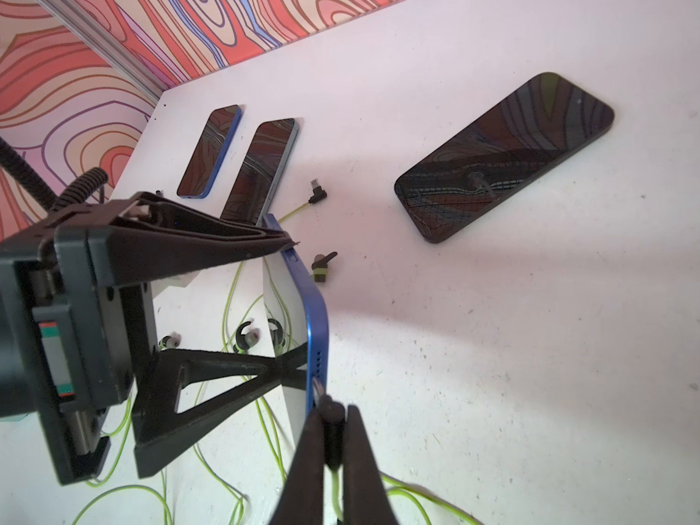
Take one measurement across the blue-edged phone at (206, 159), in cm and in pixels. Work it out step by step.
True size: about 14.9 cm
Edges: (190, 197), (230, 106)
Apparent size = sqrt((230 - 190)^2 + (197 - 106)^2) = 99 px
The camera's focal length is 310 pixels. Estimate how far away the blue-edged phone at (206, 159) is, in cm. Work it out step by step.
Distance from the camera = focal length * true size / apparent size = 310 * 14.9 / 99 = 46.7 cm
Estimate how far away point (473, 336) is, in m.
0.21
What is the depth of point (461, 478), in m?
0.19
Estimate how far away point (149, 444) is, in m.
0.14
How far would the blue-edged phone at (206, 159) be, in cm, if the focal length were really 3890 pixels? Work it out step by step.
Distance from the camera = focal length * true size / apparent size = 3890 * 14.9 / 99 = 585.5 cm
